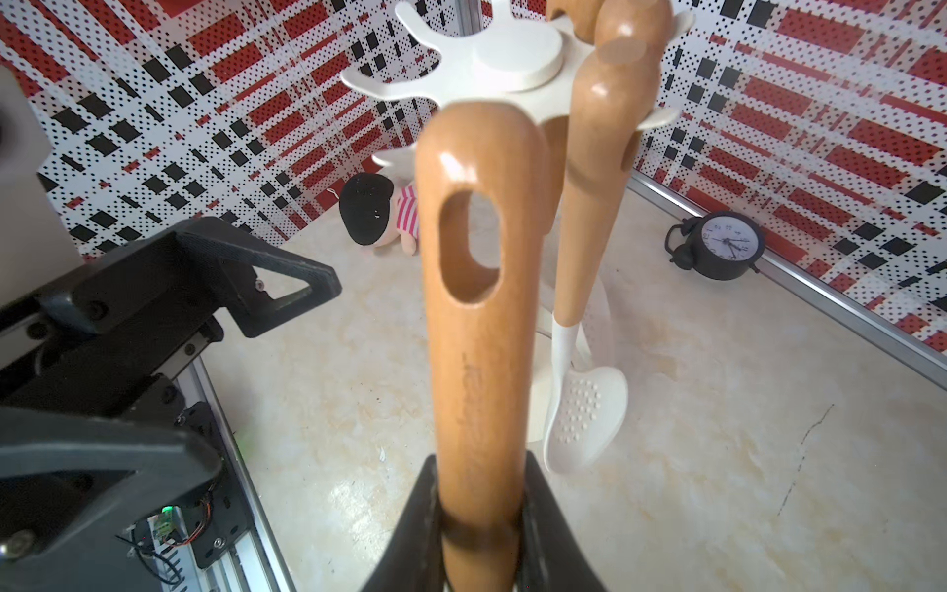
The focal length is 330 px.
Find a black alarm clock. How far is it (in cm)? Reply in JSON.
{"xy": [721, 249], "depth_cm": 46.3}
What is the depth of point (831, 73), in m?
0.345
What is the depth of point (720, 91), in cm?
43.5
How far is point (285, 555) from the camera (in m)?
0.413
